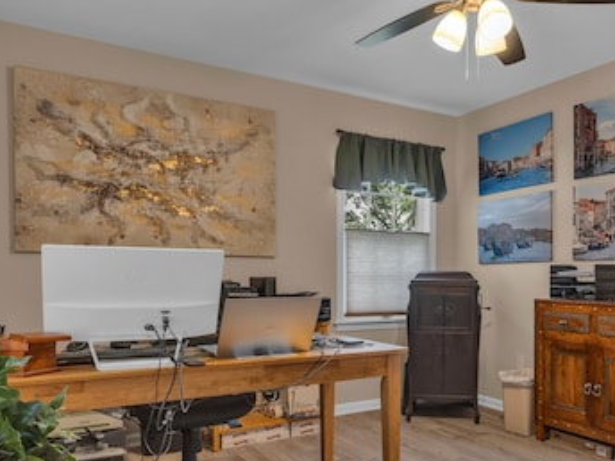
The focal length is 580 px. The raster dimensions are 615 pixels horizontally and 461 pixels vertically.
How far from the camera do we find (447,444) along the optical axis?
3662mm

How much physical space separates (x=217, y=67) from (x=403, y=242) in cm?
201

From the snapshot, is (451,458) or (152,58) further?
(152,58)

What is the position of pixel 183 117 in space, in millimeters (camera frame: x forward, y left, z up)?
(4115, 803, 745)

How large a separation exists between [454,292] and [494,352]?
2.53 ft

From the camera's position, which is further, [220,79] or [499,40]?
[220,79]

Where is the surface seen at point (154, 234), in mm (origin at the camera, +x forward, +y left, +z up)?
(3960, 969, -43)

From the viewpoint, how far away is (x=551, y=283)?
3.91 meters

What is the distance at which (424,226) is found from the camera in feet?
16.6

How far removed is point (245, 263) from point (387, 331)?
1372mm

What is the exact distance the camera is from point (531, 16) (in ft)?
10.6

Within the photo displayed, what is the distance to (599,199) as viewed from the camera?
12.5ft

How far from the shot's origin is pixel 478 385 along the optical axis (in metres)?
4.53

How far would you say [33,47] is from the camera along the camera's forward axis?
377 cm

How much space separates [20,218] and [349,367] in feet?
7.59

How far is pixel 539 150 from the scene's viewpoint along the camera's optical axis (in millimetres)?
4317

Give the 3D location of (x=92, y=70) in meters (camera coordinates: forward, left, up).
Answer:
(3.90, 1.30, 0.97)

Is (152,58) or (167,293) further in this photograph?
(152,58)

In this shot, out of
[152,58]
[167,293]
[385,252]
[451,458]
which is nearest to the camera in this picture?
[167,293]

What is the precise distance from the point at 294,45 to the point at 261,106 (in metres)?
0.67

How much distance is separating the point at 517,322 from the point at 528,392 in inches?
30.9

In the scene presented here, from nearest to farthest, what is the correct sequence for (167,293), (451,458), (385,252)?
(167,293) < (451,458) < (385,252)

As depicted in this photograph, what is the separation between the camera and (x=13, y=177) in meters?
3.69
